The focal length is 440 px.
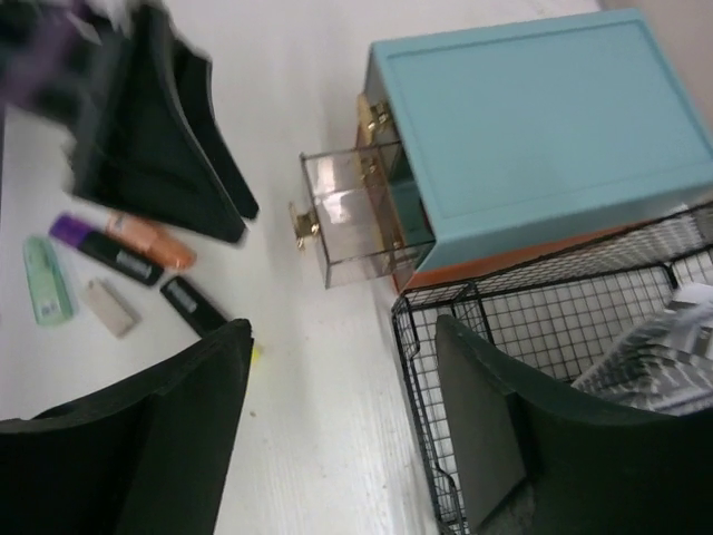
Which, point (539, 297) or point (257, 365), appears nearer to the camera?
point (257, 365)

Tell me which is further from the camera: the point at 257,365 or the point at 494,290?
the point at 494,290

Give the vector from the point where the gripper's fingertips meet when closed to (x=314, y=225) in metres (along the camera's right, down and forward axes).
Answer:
(-0.025, -0.050, 0.153)

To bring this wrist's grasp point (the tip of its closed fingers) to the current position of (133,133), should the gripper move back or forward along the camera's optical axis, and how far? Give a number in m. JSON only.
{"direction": "forward", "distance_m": 0.062}

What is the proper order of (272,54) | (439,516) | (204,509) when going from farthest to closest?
1. (272,54)
2. (439,516)
3. (204,509)

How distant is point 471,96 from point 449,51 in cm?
4.1

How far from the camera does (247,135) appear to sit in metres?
0.452

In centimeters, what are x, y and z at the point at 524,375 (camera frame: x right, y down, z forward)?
(3.5, 2.2, 9.3)

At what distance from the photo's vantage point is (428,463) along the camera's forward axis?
14.63 inches

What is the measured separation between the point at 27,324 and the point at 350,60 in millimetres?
413

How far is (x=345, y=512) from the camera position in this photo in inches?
14.08

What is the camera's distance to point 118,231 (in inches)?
15.56

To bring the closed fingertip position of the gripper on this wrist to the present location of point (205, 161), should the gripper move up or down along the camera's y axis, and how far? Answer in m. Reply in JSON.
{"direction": "up", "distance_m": 0.075}

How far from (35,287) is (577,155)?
44.9 cm

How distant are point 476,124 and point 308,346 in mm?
230

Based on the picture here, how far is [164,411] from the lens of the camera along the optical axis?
0.271ft

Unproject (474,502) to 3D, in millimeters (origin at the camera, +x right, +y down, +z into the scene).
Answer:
(27, 54, 102)

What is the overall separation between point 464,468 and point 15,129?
520mm

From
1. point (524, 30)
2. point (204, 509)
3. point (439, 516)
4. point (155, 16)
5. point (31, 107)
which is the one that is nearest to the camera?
point (204, 509)

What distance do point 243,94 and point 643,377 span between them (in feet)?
1.435

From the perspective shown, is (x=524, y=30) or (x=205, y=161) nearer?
(x=205, y=161)

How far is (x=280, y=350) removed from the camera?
1.283 ft

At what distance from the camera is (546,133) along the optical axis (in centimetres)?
31.1

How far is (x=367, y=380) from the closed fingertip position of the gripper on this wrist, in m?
0.254

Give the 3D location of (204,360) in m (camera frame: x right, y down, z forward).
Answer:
(-0.037, 0.021, 0.105)

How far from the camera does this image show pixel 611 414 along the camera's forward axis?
68mm

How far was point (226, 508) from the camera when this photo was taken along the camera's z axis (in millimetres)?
350
